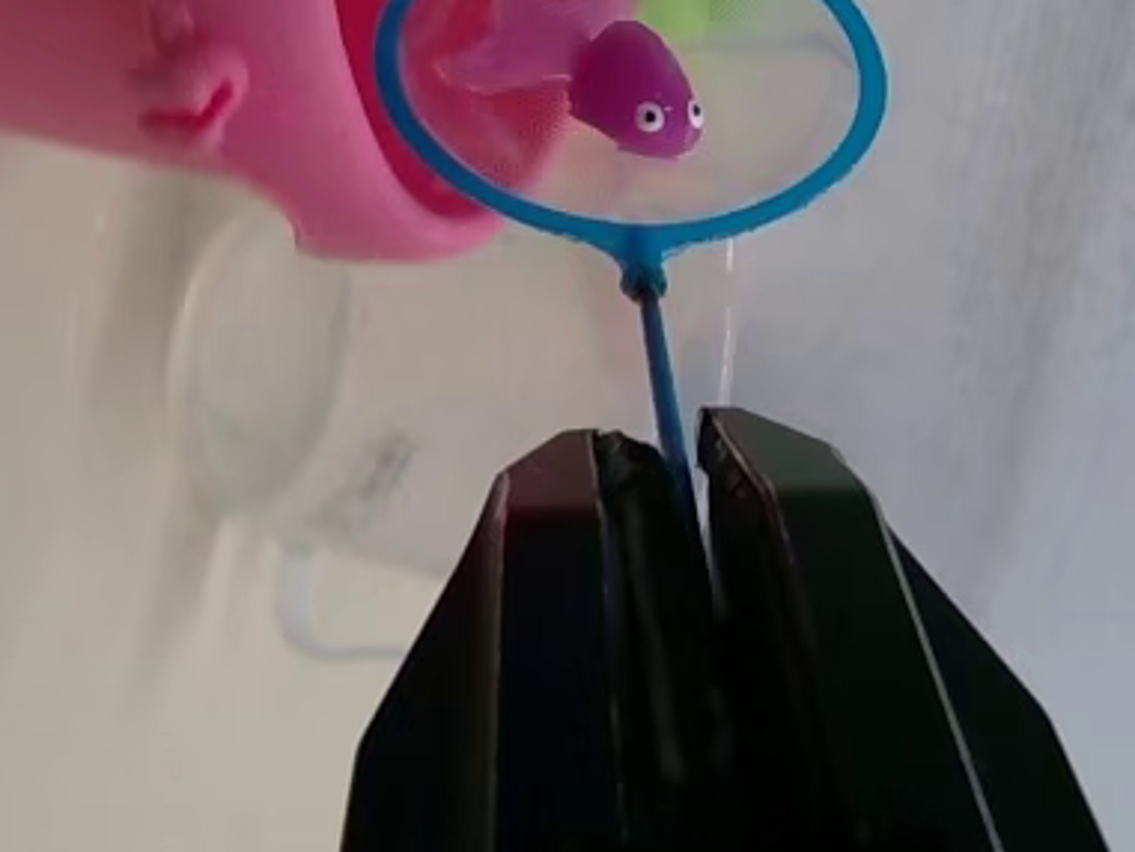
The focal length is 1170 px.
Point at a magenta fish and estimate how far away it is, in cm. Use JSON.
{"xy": [633, 87], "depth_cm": 15.8}
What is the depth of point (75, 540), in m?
0.22
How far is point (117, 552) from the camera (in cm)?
23.5
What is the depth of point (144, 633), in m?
0.25
